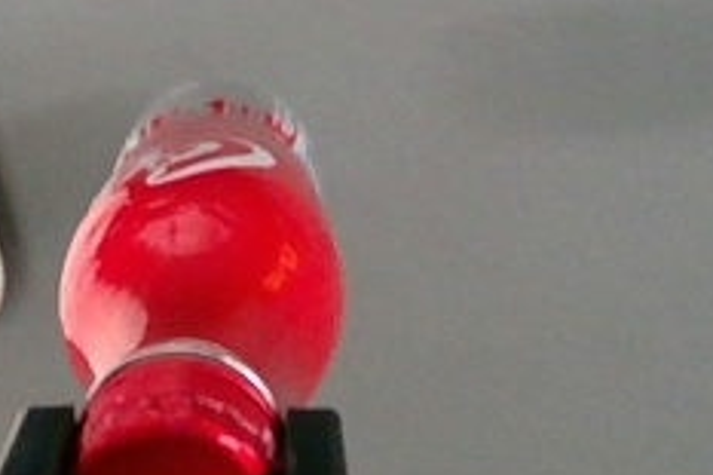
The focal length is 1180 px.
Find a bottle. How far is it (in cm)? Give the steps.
Location: (200, 283)
Edge pixels: (68, 347), (335, 347)
Apparent span = 335 - 68 = 267 px
True span ≈ 4.4 cm
Depth = focal length * true span / apparent span = 1180 * 4.4 / 267 = 19.4 cm
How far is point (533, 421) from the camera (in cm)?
52.8
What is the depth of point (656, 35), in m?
0.480
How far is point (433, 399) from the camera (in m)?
0.527
